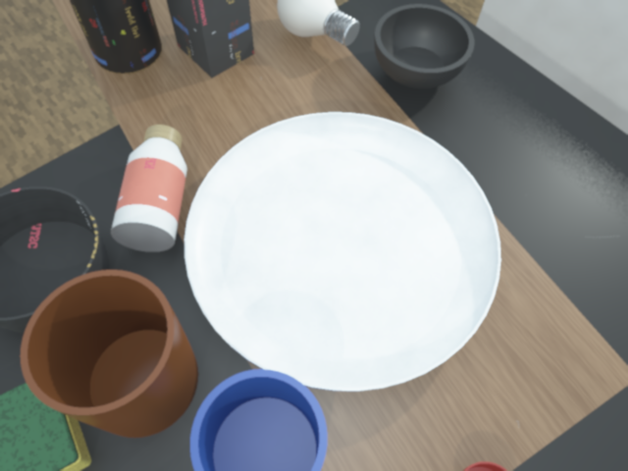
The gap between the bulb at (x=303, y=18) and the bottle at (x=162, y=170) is 17 cm.
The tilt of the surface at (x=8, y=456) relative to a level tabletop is 0°.
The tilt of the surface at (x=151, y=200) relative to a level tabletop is 21°.
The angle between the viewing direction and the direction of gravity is 29°.
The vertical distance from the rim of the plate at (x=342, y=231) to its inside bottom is 2 cm.
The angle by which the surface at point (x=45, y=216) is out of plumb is 9°.
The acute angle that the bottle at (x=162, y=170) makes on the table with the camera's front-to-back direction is 1°.
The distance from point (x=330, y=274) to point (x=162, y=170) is 15 cm.
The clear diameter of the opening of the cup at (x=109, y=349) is 7 cm.
